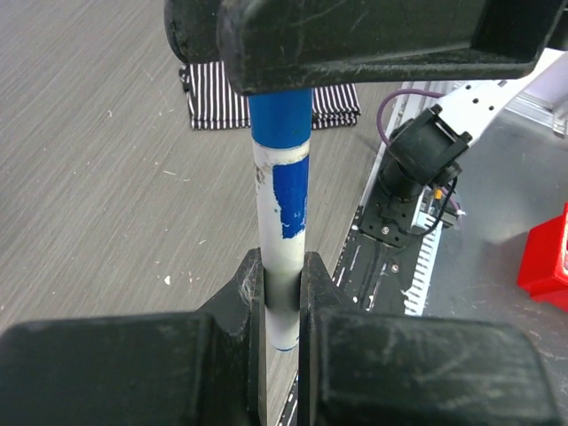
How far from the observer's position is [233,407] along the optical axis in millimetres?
61

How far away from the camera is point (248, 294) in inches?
3.73

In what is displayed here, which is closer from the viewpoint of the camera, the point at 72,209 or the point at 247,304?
the point at 247,304

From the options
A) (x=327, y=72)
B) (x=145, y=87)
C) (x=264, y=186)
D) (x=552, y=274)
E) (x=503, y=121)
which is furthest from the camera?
(x=503, y=121)

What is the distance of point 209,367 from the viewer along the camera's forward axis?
0.045 m

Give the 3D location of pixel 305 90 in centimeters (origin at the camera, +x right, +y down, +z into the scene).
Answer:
(0.5, -2.8, 7.9)

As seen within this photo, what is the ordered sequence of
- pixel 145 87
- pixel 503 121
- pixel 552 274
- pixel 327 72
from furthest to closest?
pixel 503 121 → pixel 145 87 → pixel 552 274 → pixel 327 72

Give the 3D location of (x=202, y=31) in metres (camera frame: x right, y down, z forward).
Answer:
(-0.018, -0.041, 0.076)

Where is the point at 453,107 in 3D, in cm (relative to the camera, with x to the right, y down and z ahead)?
(19.1, -12.1, 39.0)

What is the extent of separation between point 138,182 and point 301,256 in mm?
420

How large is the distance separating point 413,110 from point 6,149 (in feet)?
2.036

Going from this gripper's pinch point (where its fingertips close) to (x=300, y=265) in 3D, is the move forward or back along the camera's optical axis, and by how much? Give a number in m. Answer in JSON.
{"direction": "back", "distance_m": 0.028}

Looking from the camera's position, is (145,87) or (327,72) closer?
(327,72)

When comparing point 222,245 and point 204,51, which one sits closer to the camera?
point 204,51

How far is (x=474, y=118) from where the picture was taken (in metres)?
0.383

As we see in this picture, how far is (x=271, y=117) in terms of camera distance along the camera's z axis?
8.3cm

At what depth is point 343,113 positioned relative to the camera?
0.561 meters

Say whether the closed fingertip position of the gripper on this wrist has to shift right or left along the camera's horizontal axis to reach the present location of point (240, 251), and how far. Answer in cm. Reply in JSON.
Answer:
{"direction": "left", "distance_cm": 5.6}

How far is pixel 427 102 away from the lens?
1.986 ft

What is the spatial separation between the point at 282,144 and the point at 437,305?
1.501 feet

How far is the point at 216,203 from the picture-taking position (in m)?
0.483

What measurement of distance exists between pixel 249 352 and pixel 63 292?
0.428 meters

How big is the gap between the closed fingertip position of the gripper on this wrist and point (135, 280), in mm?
339

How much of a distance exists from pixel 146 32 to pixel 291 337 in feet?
2.037

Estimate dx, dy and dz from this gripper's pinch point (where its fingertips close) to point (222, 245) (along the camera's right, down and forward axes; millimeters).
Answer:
(-80, 24, 312)

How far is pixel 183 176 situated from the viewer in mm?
493

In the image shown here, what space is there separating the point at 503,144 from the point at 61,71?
738mm
